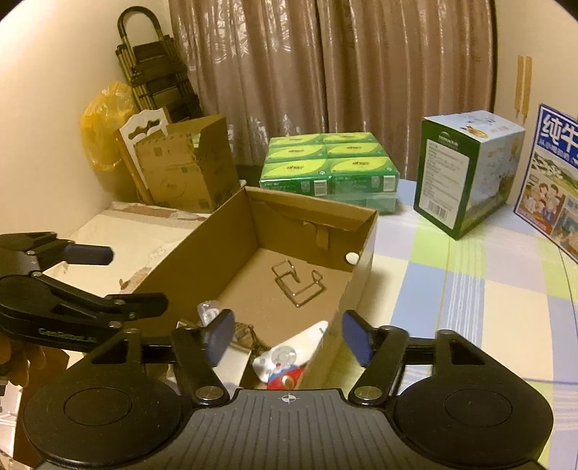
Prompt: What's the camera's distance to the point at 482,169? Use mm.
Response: Approximately 359 mm.

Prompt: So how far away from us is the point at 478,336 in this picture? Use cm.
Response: The point at 478,336 sits about 30.5 cm away.

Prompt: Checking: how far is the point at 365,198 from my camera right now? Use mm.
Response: Roughly 501 mm.

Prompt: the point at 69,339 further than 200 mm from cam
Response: No.

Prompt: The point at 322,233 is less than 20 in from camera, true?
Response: Yes.

